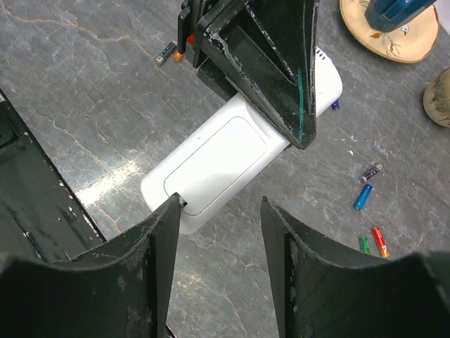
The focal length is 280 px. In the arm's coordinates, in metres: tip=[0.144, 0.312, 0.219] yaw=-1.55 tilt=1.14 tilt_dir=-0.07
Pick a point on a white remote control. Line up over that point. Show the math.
White remote control: pixel (223, 158)
Spot straight below the gripper: (215, 205)
Offset right in the picture ≈ 0.003 m
Offset up in the picture ≈ 0.026 m
Picture right, in the arm's axes = (cos(yaw), sin(yaw)) = (cos(-1.55), sin(-1.55)) = (0.021, -1.000)
Picture up, in the arm's axes = (-sin(yaw), cos(yaw)) = (1.000, 0.021)
Move = offset right * picture right + offset up * picture up = 0.003 * (0.021, -1.000) + 0.026 * (1.000, 0.021) = (0.026, -0.002) m
Goal = tip + move = (0.144, 0.312) + (0.026, -0.002) = (0.170, 0.310) m
Distance to move = sqrt(0.026^2 + (-0.002)^2) = 0.026 m
Lined up already (within 0.02 m)? 0.026 >= 0.02, so no
